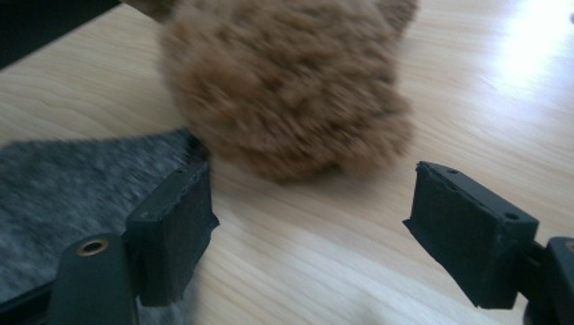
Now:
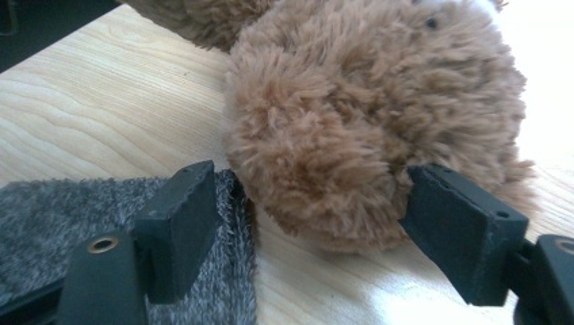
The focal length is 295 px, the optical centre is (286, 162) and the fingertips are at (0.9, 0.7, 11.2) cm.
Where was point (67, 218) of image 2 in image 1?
[56, 166]
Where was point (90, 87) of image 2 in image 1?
[81, 76]
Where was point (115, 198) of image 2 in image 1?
[95, 151]
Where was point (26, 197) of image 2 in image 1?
[24, 151]
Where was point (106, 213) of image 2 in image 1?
[87, 162]
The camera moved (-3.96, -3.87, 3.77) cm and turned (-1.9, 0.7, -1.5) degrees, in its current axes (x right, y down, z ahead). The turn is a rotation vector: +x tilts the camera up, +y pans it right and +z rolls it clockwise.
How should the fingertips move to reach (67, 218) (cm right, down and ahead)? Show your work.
In image 1: (56, 166)
Lens distortion: small
Corrected for the turn = (56, 166) rotated by (1.9, -0.7, 1.5) degrees = (50, 150)
Shift in y = 150 - 218 = -68 px
Pixels from centre = 150 - 162 = -12 px
Depth = (focal length * move down - pixels from centre * move ahead) / shift = (295 * (-3.87) - (-12) * 3.77) / (-68) = (-1141.65 - (-45.24)) / (-68) = -1096.41 / (-68) = 16.1 cm
Right of the camera = (x - centre x) * depth / focal length = (67 - 286) * 16.1 / 295 = -12.0 cm
Down from the camera = (y - centre y) * depth / focal length = (218 - 162) * 16.1 / 295 = 3.1 cm
From the fingertips = (right, down, depth) - fingertips = (-12.0, 3.1, 16.1) - (0.9, 0.7, 11.2) = (-12.9, 2.4, 4.9) cm
Would closing now pinch that exact spot? no
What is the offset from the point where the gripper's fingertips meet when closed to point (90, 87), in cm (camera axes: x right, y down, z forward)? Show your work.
In image 1: (81, 76)
Lens distortion: small
Corrected for the turn = (81, 76) rotated by (1.9, -0.7, 1.5) degrees = (76, 59)
Shift in y = 59 - 87 = -28 px
Pixels from centre = 59 - 162 = -103 px
Depth = (focal length * move down - pixels from centre * move ahead) / shift = (295 * (-3.87) - (-103) * 3.77) / (-28) = (-1141.65 - (-388.31)) / (-28) = -753.34 / (-28) = 26.9 cm
Right of the camera: about -18.1 cm
Down from the camera: about -6.9 cm
From the fingertips = (right, down, depth) - fingertips = (-18.1, -6.9, 26.9) - (0.9, 0.7, 11.2) = (-19.0, -7.6, 15.7) cm
Would closing now pinch that exact spot? no
